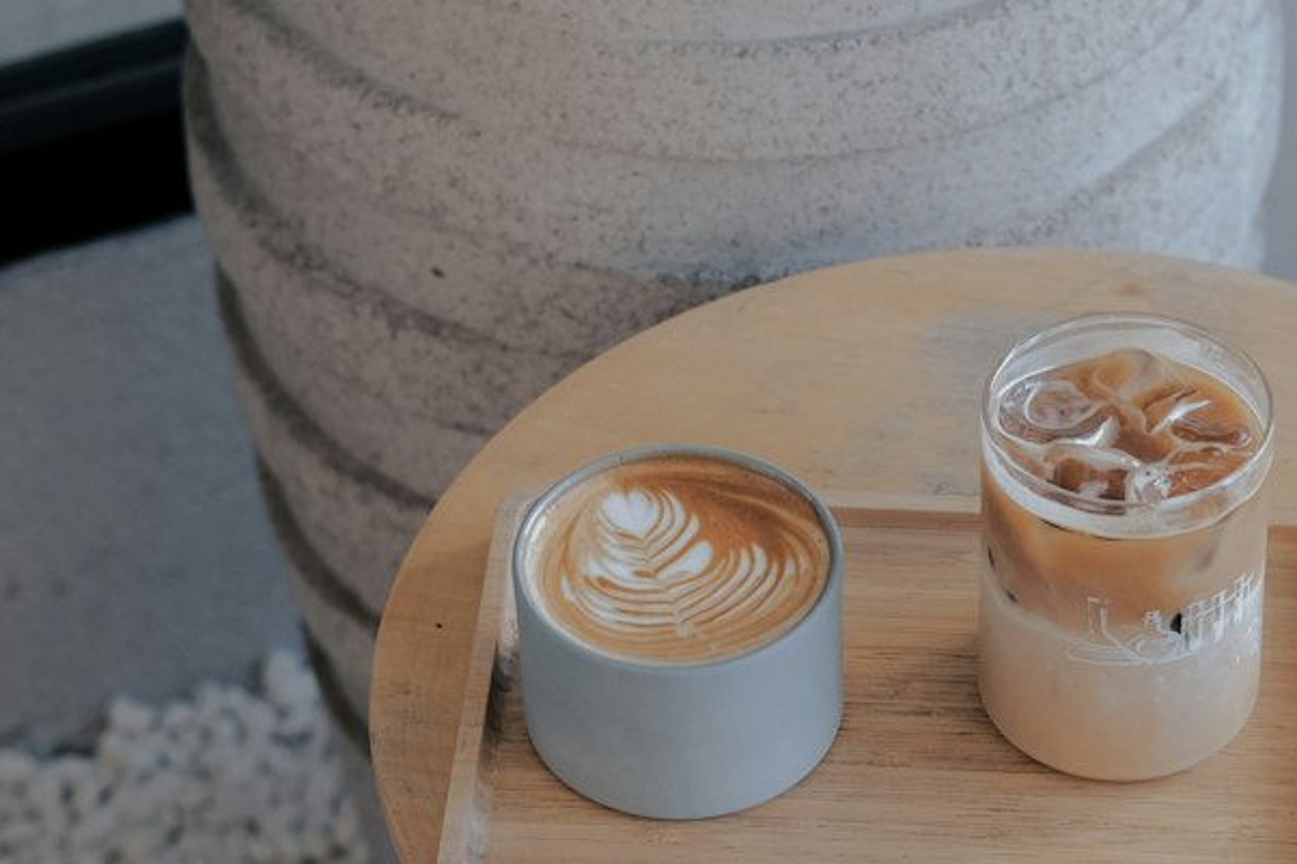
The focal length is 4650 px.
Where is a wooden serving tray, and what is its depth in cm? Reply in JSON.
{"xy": [942, 798], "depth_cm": 130.1}
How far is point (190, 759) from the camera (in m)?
2.084
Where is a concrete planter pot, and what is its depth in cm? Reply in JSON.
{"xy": [712, 48], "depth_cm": 147.1}
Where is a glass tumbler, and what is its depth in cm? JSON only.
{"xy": [1123, 546], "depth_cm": 125.4}
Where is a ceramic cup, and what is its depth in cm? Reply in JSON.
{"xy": [679, 630], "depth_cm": 129.0}
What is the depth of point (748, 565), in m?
1.312
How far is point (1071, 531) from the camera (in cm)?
125.7
